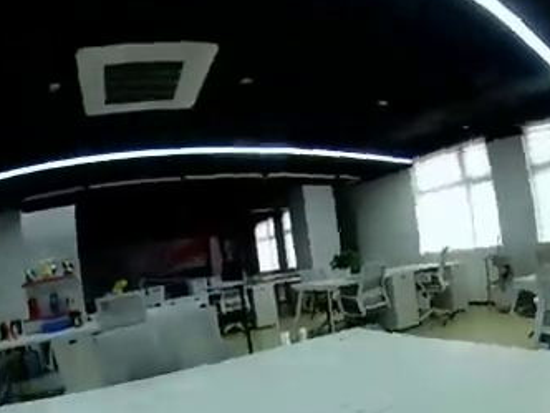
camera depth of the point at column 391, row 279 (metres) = 3.704
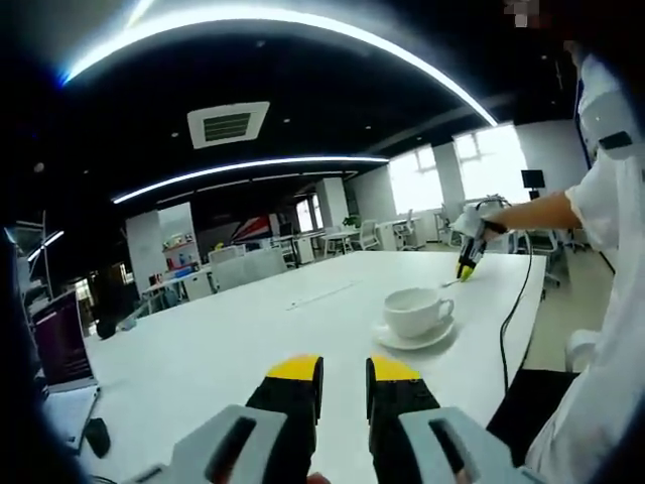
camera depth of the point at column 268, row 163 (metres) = 3.757
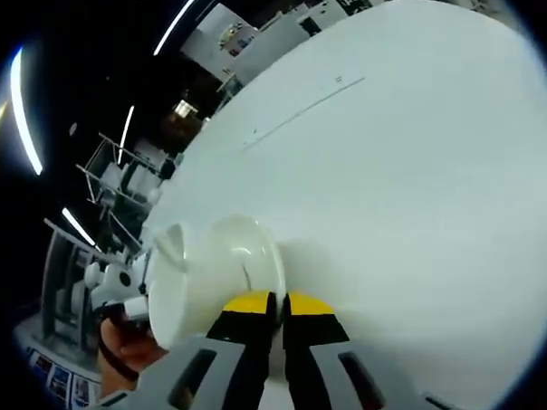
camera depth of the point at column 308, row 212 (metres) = 0.188
